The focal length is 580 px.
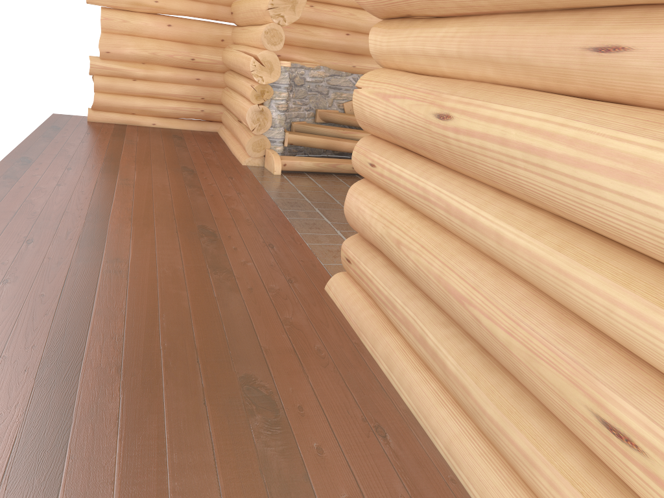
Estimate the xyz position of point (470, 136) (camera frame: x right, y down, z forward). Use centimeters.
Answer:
(61, -50, 255)

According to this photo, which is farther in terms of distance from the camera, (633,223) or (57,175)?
(57,175)

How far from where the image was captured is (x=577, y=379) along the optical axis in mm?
1918

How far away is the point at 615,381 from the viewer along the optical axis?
181 centimetres

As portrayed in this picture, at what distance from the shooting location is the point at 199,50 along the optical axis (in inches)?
413

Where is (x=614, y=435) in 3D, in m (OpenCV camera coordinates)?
(0.86, 0.57, 1.76)

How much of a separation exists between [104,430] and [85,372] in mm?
508

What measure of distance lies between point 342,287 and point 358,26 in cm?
650

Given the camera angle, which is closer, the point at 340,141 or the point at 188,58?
the point at 340,141

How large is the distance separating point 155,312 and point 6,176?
3.72 metres

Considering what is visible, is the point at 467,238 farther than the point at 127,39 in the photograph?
No

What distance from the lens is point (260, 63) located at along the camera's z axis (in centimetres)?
812

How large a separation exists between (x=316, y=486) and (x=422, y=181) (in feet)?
5.29

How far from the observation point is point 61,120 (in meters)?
10.2

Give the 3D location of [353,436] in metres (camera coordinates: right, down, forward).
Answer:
(0.10, 0.88, 2.69)

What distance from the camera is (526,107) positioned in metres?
2.28

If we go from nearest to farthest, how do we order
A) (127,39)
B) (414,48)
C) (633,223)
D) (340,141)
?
(633,223), (414,48), (340,141), (127,39)

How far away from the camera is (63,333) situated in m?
3.25

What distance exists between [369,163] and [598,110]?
1926 millimetres

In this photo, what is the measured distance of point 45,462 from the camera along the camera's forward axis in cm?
230

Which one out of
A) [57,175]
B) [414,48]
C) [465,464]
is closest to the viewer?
[465,464]

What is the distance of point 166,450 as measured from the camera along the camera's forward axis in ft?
8.03

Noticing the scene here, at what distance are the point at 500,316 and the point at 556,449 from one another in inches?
20.8
